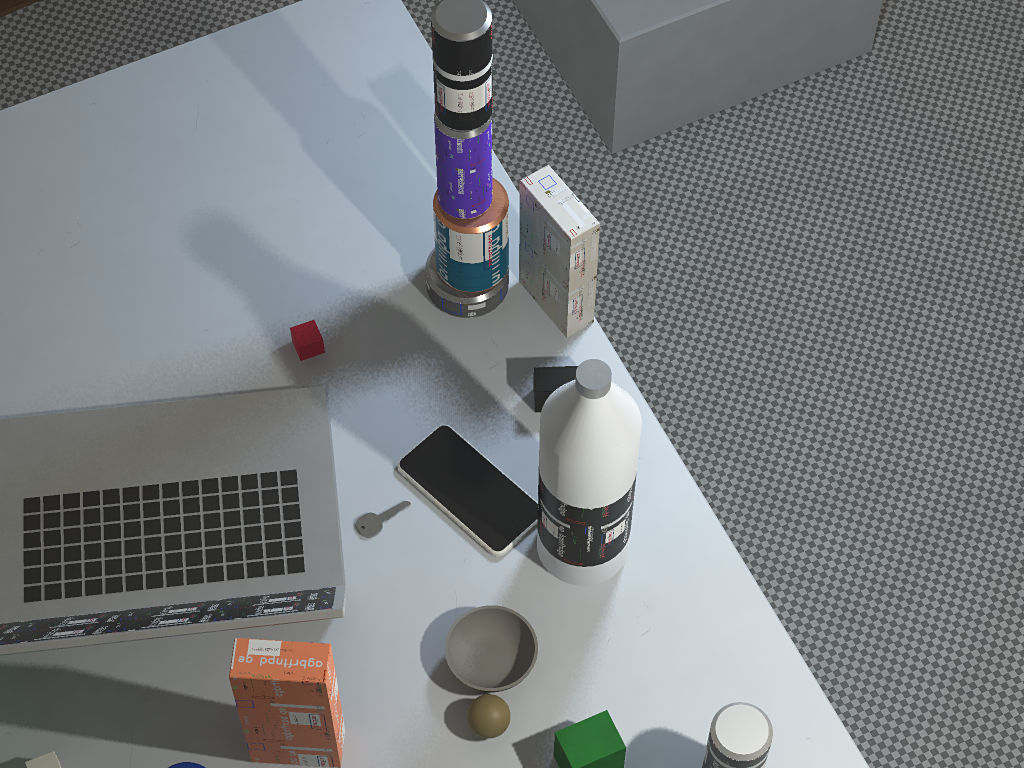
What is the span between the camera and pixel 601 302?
3.06 metres

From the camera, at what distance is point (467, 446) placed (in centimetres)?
212.5

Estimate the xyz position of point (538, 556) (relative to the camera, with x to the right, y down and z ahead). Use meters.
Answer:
(0.025, 0.165, 2.072)

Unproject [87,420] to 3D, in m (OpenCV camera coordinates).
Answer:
(-0.417, 0.036, 2.135)

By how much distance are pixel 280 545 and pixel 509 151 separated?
1255 mm

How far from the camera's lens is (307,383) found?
7.126 feet

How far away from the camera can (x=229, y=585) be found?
2042mm

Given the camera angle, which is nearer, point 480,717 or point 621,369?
point 480,717

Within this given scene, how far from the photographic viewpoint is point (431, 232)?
7.441 feet

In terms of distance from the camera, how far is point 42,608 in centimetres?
202.9

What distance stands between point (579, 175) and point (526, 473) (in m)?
1.13

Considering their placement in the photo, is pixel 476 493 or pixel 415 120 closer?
pixel 476 493

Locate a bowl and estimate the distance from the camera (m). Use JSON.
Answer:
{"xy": [491, 648], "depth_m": 2.018}

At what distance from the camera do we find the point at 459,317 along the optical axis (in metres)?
2.21

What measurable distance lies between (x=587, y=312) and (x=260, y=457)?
1.176ft

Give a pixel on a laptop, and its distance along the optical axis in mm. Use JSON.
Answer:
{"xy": [168, 520], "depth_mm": 2077}

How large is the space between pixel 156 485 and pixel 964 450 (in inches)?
50.00

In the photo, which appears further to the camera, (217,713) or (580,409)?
(217,713)

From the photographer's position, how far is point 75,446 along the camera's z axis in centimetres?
212.0
